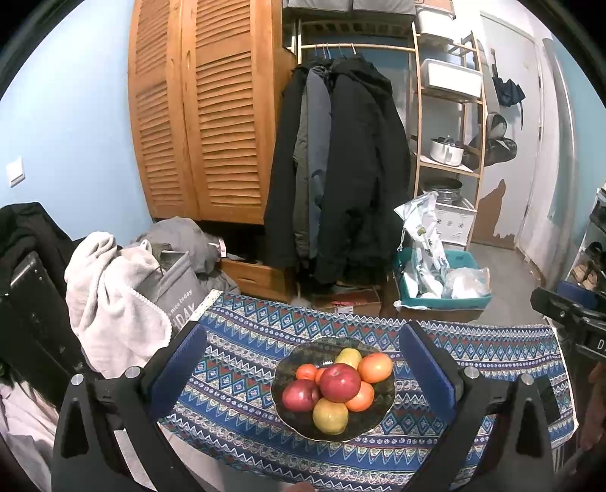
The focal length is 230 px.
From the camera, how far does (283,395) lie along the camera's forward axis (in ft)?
1.235

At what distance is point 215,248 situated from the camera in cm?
96.3

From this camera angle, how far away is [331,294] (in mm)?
1019

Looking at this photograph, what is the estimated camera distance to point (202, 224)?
42.74 inches

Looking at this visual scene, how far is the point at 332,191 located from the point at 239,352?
0.501 metres

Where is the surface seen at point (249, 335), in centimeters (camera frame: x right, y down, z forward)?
(-13.0, 20.1, 55.0)

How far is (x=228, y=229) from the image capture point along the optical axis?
110.9 cm

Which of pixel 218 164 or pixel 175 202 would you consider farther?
pixel 175 202

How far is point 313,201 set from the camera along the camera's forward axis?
69.0 cm

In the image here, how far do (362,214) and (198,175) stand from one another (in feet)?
2.176

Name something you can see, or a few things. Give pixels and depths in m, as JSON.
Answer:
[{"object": "pear", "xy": [349, 356], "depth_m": 0.441}, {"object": "white towel", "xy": [114, 298], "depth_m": 0.386}, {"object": "yellow-green apple", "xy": [331, 416], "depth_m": 0.327}, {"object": "dark plate", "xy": [381, 408], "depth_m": 0.344}, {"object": "red apple", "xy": [339, 382], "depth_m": 0.336}, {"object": "wooden louvred wardrobe", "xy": [204, 113], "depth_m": 0.696}]

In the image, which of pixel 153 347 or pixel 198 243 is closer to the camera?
pixel 153 347

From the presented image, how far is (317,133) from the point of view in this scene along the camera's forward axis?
24.21 inches

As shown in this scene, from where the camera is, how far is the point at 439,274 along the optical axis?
0.691m

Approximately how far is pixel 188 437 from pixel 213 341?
10.11 inches

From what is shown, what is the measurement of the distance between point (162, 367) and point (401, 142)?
0.988 metres

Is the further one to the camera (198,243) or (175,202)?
(175,202)

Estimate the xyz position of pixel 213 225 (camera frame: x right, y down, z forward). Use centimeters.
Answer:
(-44.1, -15.0, 109.2)
